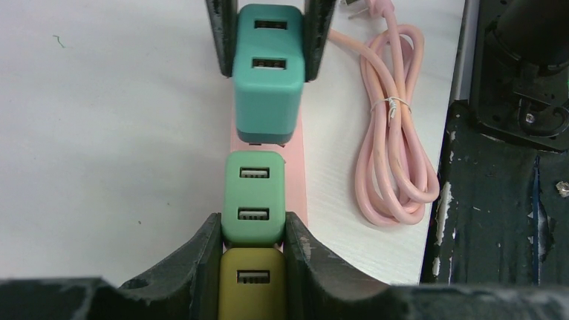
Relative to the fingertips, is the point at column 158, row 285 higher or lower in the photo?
The point at column 158, row 285 is lower in the photo.
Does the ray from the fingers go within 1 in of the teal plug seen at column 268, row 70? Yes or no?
no
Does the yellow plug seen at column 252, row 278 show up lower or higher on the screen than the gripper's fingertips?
The yellow plug seen at column 252, row 278 is lower in the camera image.
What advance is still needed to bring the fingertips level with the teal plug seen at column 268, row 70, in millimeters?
It's 20 mm.
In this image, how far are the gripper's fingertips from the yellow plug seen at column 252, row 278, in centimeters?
Something like 3.6 cm.
